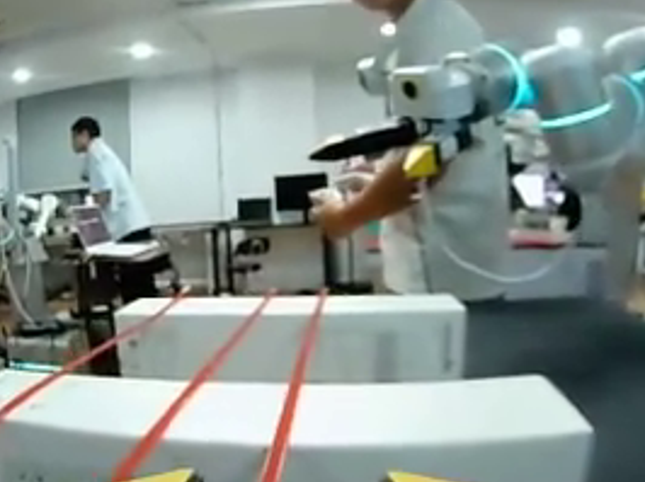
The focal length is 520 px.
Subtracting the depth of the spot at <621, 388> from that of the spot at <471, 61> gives 0.2 m.
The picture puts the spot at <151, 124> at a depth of 5.4 m.
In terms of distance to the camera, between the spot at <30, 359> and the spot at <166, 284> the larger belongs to the spot at <166, 284>.
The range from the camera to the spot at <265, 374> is 0.4 m.
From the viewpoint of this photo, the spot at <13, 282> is 2.6 m away.
